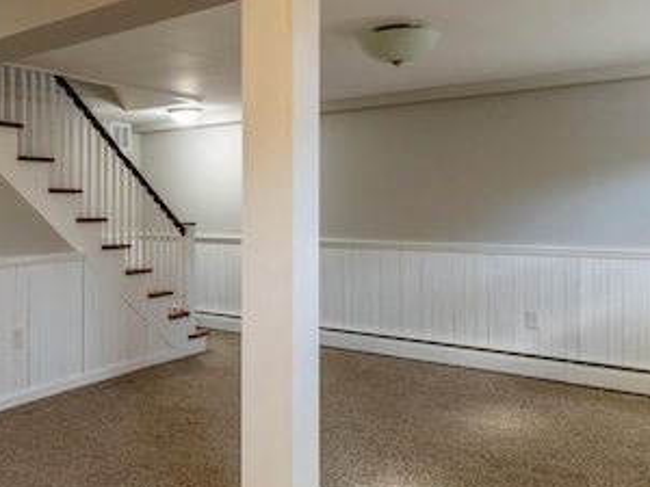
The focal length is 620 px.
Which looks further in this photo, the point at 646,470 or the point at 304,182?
the point at 646,470

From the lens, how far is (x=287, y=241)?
1772 millimetres

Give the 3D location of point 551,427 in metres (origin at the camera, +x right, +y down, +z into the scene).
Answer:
(1.27, 1.06, 3.93)

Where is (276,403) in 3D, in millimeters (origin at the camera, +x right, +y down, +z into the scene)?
(-152, 463, 1832)

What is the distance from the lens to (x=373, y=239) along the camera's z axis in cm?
574

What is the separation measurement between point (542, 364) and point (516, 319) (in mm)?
372

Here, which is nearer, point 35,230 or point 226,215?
point 35,230

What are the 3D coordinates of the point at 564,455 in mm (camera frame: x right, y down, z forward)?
(1189, 1081, 3501)

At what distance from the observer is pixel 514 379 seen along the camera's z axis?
4.94m

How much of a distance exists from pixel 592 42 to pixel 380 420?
2551 millimetres

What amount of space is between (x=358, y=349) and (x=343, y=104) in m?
2.17

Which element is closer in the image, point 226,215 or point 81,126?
point 81,126

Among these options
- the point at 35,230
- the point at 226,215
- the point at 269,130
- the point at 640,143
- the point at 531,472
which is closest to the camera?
the point at 269,130

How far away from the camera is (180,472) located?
3.01 m

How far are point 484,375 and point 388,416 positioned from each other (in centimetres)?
133

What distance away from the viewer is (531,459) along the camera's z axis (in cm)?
342

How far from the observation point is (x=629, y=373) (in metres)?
4.71

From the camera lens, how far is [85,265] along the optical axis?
14.1 ft

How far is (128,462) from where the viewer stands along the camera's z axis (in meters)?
3.09

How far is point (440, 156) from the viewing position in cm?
537

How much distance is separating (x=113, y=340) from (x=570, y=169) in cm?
363

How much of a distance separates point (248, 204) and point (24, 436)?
94.9 inches

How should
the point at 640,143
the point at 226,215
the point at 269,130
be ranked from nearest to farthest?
the point at 269,130 → the point at 640,143 → the point at 226,215
